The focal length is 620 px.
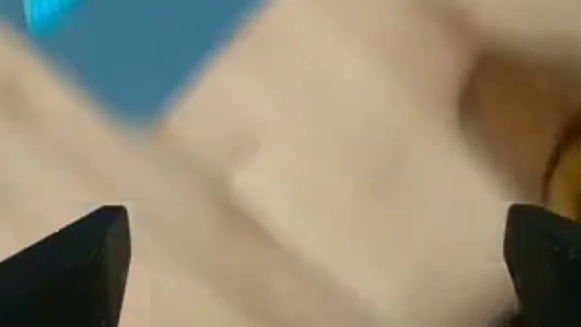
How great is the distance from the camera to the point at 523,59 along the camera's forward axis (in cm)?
30.3

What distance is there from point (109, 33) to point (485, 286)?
0.236 meters

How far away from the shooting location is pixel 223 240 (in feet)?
1.047

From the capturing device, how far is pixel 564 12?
0.976ft

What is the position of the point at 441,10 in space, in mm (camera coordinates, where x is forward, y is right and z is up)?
(291, 72, 73)

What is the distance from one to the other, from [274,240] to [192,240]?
0.042m

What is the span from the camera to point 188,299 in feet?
1.077

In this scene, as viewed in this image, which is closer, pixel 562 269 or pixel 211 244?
pixel 562 269

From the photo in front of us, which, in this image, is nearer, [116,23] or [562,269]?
[562,269]

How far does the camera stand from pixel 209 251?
32.0 cm

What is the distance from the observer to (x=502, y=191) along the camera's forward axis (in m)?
0.325

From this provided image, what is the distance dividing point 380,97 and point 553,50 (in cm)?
8.8

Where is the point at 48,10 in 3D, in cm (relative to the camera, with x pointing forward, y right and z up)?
(27.2, -11.0, 7.0)

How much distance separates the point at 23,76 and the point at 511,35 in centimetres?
23.4

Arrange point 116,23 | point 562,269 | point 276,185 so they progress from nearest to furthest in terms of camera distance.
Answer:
point 562,269
point 116,23
point 276,185

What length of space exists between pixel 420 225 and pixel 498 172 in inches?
1.89

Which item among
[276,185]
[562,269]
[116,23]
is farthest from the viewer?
[276,185]

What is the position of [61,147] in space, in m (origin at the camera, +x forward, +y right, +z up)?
(0.295, -0.111, 0.008)

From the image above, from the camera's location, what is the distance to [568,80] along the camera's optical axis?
0.307m

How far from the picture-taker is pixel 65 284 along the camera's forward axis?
79 millimetres

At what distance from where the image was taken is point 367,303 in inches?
13.33

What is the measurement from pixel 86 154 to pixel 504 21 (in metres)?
0.212

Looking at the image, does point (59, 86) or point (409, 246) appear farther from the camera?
point (409, 246)
